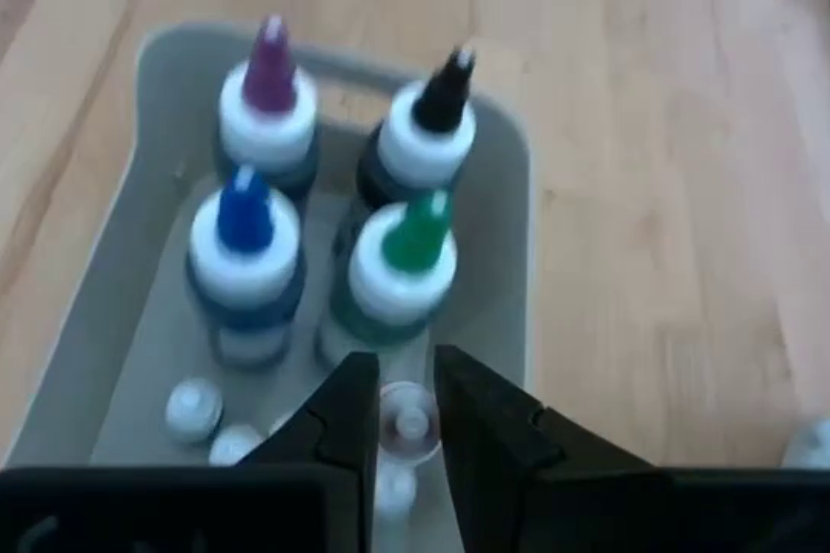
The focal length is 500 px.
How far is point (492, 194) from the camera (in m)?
0.18
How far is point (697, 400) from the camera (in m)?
0.24
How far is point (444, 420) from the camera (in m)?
0.09
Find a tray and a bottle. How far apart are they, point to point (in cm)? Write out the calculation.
Tray: pixel (131, 347), depth: about 20.0 cm
Bottle: pixel (268, 99), depth: about 13.0 cm
Offset across the image: about 10.0 cm
Depth offset = 20.0 - 13.0 = 7.0 cm
Total distance = sqrt(offset across the image^2 + depth offset^2) = sqrt(10.0^2 + 7.0^2) = 12.2 cm
